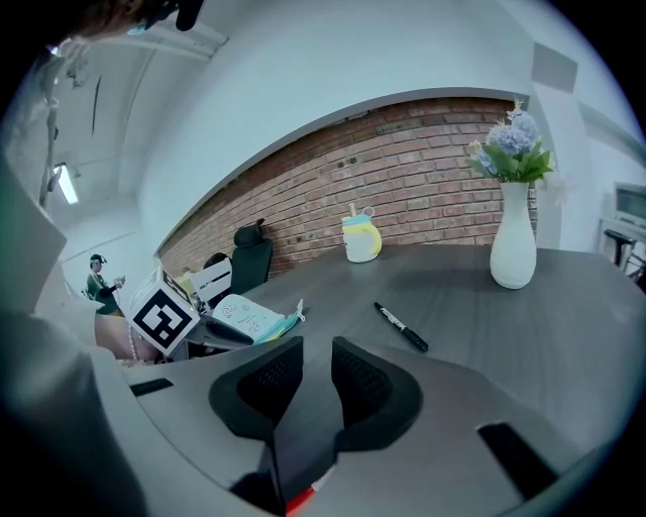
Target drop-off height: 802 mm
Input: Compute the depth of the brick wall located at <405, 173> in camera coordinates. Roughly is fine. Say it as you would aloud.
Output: Sixty-five centimetres
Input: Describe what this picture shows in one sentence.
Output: A black two-fingered gripper is held over a grey table with a marker, a yellow and white bottle, a booklet and a white vase of flowers, in a room with a brick wall.
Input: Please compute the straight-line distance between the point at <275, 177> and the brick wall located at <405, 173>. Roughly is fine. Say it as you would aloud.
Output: Seventy-nine centimetres
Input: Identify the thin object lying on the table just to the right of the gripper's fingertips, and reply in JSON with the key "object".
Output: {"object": "black marker pen"}
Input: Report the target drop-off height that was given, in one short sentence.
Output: The target drop-off height is 802 mm.
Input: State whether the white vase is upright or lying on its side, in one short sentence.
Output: The white vase is upright.
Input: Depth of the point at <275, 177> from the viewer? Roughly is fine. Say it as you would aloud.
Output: Ninety-two centimetres
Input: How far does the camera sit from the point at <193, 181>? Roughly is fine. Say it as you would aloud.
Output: One hundred seven centimetres
